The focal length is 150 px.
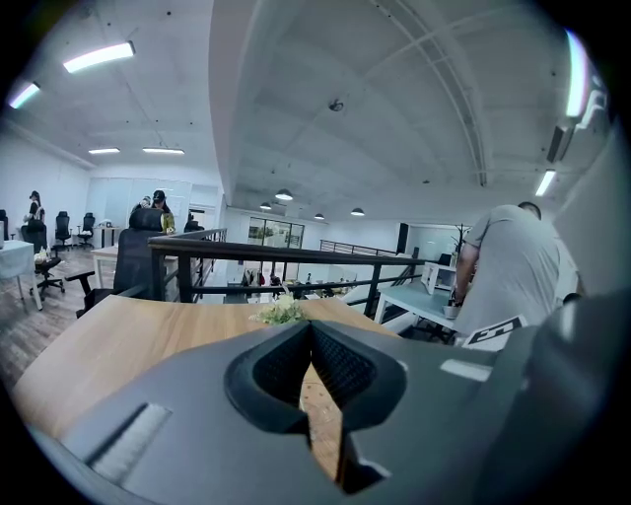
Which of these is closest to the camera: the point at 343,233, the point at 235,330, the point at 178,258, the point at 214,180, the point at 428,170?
the point at 235,330

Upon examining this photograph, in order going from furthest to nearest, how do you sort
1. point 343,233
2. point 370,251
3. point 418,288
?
point 343,233
point 370,251
point 418,288

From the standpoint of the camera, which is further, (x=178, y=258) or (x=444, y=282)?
(x=444, y=282)

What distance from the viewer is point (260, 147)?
3913 mm

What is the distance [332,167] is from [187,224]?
471.0cm

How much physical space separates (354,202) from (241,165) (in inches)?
215.06

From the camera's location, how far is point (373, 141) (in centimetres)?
314.4

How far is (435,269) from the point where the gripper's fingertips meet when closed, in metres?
1.45

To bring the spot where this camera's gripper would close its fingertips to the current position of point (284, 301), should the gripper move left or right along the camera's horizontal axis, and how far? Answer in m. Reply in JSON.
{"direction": "left", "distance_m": 0.131}

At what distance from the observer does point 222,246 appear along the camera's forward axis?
683 millimetres

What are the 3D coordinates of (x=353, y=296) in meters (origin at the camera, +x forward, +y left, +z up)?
(3.047, -0.840, -0.966)

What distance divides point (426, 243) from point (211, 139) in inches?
330.32

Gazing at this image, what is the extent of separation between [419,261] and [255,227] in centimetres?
659.6

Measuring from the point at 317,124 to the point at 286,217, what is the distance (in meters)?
4.74

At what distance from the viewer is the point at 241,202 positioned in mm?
6458

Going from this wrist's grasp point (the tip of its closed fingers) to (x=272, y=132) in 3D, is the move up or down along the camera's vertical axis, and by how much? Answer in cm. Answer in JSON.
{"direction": "up", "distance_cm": 318.9}

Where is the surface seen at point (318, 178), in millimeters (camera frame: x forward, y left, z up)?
(5842, -202, 3064)

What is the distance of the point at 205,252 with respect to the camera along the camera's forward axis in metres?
0.64

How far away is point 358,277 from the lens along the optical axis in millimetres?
6872

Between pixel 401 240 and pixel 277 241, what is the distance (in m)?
5.62

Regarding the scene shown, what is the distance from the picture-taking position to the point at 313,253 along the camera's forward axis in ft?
3.13

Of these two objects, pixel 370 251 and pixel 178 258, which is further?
pixel 370 251

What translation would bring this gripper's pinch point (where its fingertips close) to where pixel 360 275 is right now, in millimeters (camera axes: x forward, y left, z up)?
(6695, -2177, -1104)

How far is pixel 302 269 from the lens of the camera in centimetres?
914.2

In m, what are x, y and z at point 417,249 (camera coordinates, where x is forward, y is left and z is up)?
(5.288, -4.159, 0.089)

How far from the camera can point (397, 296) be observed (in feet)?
3.62
